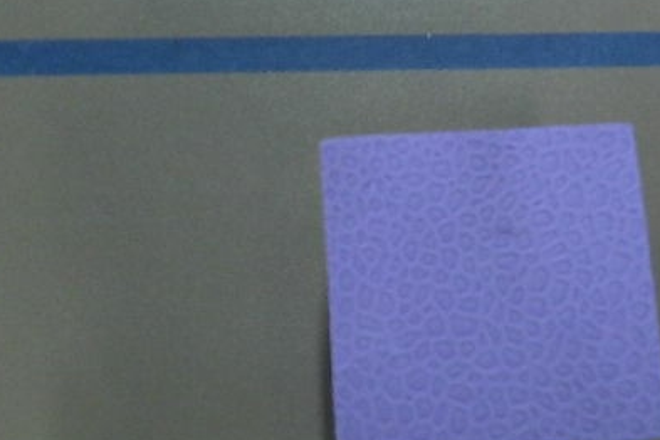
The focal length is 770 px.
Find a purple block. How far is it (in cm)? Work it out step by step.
Pixel: (496, 314)
Opposite edges: (329, 302), (653, 279)
Size in pixels = sqrt((653 - 329)^2 + (302 - 279)^2) = 325 px
Physical size: about 6.0 cm
Depth = focal length * physical size / size in pixels = 770 * 6.0 / 325 = 14.2 cm
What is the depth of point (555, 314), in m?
0.142
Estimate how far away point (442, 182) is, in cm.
14.5
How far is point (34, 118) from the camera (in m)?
0.204
